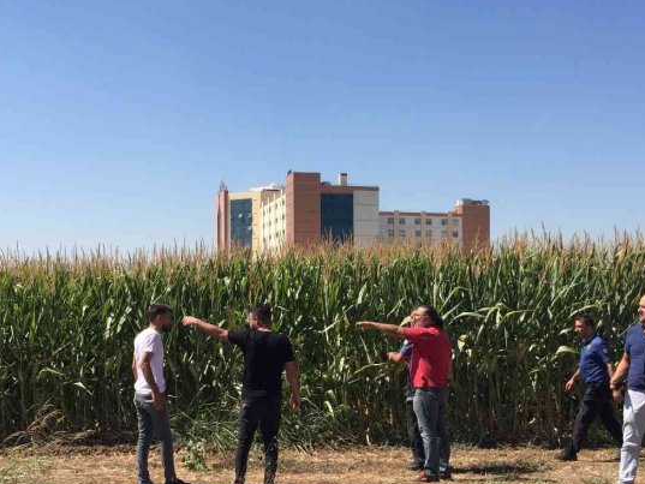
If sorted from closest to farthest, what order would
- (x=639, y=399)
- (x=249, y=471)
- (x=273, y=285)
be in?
(x=639, y=399)
(x=249, y=471)
(x=273, y=285)

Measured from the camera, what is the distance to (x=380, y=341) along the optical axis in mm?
10622

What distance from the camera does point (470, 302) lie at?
1092cm

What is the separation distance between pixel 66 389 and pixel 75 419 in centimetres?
42

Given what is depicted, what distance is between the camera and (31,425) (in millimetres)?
10631

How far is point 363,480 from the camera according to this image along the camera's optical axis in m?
8.57

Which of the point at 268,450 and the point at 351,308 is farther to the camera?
the point at 351,308

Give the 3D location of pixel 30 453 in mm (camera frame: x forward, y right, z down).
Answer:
(10245, -3758, 2721)

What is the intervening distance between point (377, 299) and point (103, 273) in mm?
3860

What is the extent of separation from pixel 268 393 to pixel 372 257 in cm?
420

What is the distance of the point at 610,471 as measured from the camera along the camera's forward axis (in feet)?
29.6

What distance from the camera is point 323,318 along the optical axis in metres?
10.9

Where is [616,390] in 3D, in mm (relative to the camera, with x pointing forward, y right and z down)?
(8497, 3102, 1574)

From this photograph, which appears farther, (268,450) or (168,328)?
(168,328)

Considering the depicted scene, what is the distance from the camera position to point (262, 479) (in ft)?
28.4

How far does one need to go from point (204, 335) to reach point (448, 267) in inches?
135

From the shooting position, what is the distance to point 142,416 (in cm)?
798

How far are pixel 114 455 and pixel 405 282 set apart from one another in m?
4.44

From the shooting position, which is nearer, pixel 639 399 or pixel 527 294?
pixel 639 399

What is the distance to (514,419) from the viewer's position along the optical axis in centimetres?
1070

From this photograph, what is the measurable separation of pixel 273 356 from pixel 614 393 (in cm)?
368

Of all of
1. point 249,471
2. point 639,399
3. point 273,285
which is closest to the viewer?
point 639,399

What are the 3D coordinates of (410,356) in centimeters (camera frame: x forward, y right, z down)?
(896, 97, 127)
